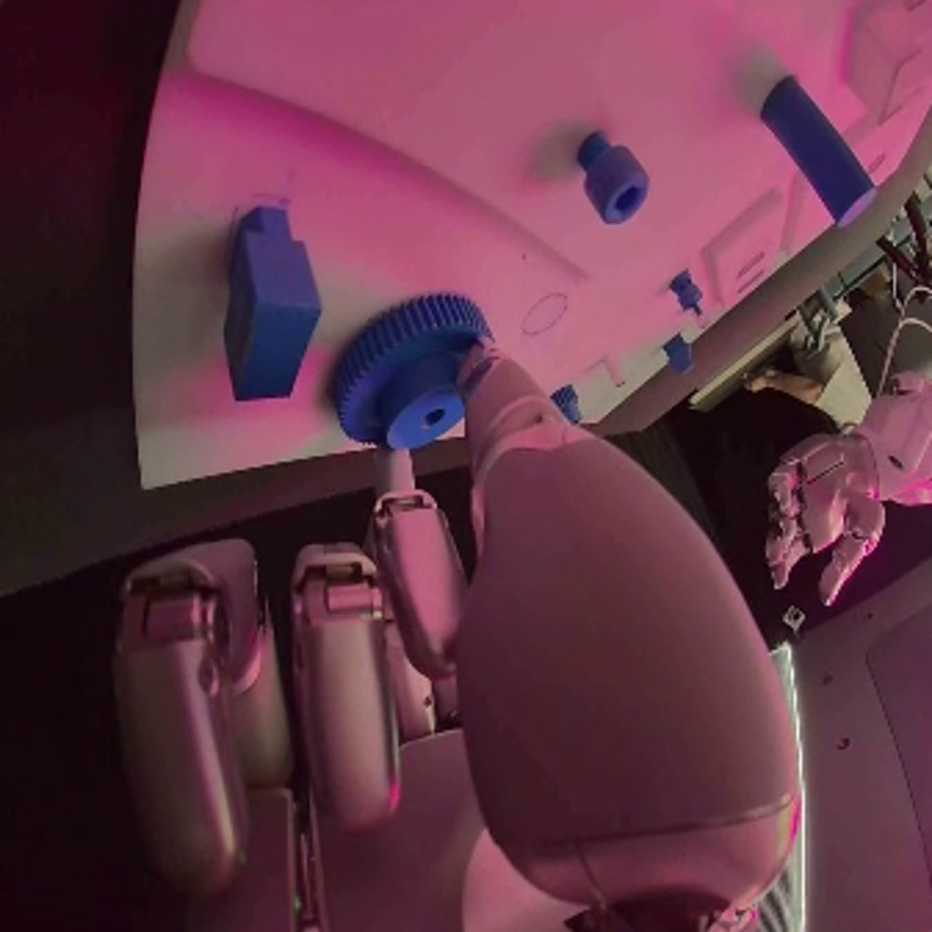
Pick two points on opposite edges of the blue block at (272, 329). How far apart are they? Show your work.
Actual span ≈ 3.3 cm
Edge pixels: (272, 206), (272, 399)
Span in pixels = 399 − 206 = 193 px
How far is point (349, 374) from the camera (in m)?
0.113
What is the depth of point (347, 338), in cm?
11.0
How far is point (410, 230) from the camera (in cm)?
8.8
